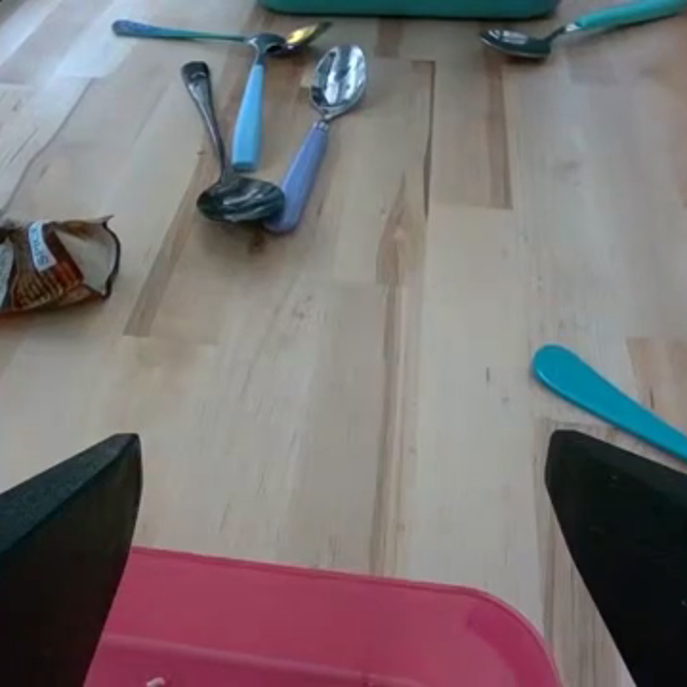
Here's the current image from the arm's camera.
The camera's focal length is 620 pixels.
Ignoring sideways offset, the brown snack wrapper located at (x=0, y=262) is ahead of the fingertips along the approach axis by 0.194 metres.
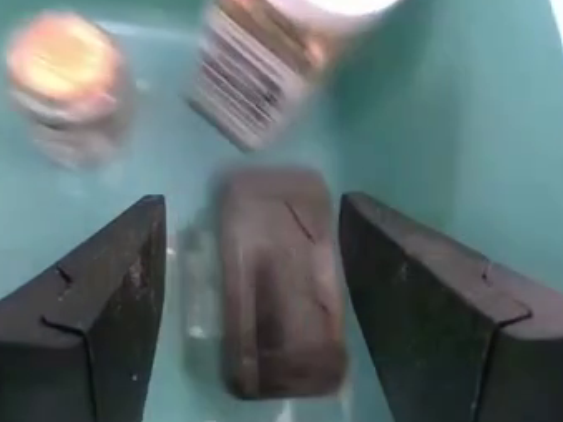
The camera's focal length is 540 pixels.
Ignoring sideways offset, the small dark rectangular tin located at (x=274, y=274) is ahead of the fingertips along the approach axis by 0.052 metres.
